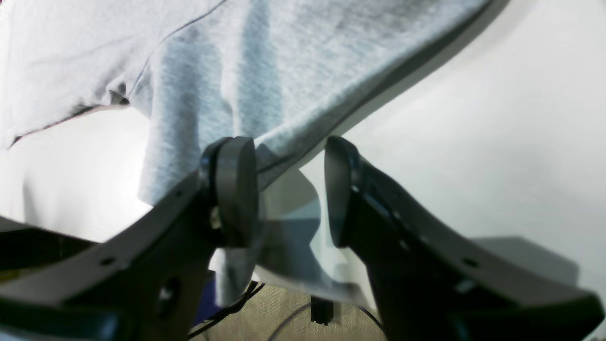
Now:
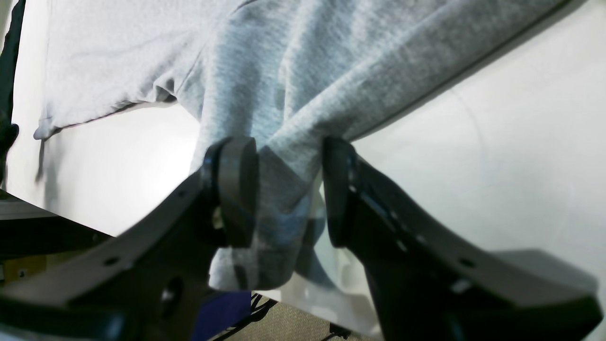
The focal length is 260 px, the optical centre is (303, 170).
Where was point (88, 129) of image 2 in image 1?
[47, 135]
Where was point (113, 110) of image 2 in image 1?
[70, 114]
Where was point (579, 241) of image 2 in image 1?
[445, 201]
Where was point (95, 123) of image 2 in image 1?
[53, 128]
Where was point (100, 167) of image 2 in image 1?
[61, 172]
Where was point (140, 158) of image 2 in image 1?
[99, 160]
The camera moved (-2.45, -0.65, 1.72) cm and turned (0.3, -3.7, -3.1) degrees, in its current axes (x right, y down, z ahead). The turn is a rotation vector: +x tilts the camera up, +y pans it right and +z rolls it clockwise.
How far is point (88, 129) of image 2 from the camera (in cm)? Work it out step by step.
Same point in image 1: (47, 135)
Lens distortion: small
Without the rotation = (47, 135) rotated by (-0.3, 3.7, 3.1) degrees = (80, 126)
Shift in x = 80 - 88 = -8 px, too small to triangulate
Depth by eye ≈ 27.6 cm
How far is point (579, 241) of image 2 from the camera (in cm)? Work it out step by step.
Same point in image 1: (445, 201)
Lens distortion: small
Without the rotation = (445, 201) rotated by (-0.3, 3.7, 3.1) degrees = (466, 212)
Shift in x = 466 - 579 = -113 px
Pixels from centre = 466 - 303 = 163 px
Depth = (focal length * move right - pixels from centre * move ahead) / shift = (260 * (-2.45) - 163 * 1.72) / (-113) = (-637 - 280.36) / (-113) = -917.36 / (-113) = 8.1 cm
